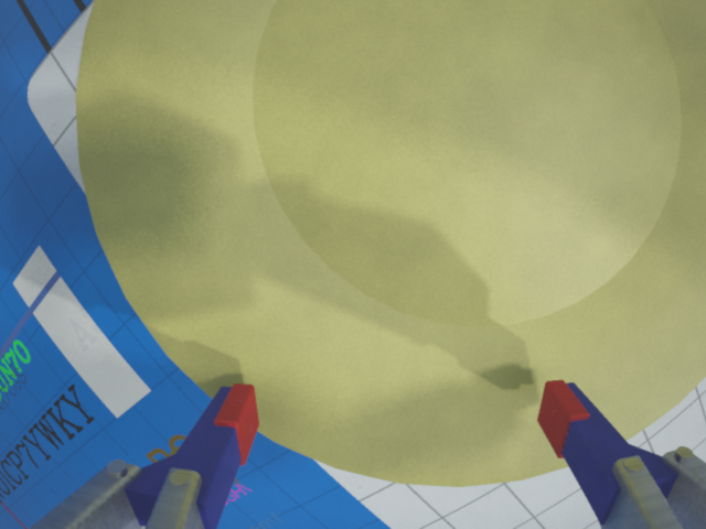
1. Estimate depth: point (566, 269). Measure in centimeters. Answer in a sentence.
It's roughly 12.2 centimeters from the lens.
2. I'd like the distance from the camera to the plate at (439, 209). Measure in centimeters. Tell me briefly.
About 11.9 centimeters from the camera.
3. How much farther from the viewer is point (506, 500) than point (487, 155)? Measure in centimeters. Answer in a sentence.
My estimate is 3.4 centimeters.
4. depth of point (464, 83)
Measure in centimeters. Tell me briefly.
11.1 centimeters, roughly.
5. What's the depth to point (6, 462)? Measure in centimeters. Tell me briefly.
About 16.8 centimeters.
6. Depth estimate for point (181, 118), please. Measure in centimeters. Tell me briefly.
Around 11.0 centimeters.
